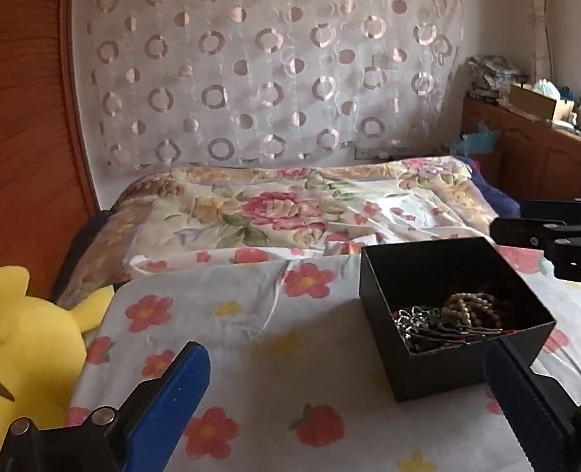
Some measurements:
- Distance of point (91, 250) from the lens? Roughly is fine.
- 87 cm
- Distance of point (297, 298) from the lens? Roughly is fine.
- 33 cm
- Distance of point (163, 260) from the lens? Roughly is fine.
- 73 cm
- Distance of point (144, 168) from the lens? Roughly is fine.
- 200 cm
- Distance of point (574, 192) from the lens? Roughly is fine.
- 117 cm
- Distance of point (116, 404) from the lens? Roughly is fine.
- 23 cm
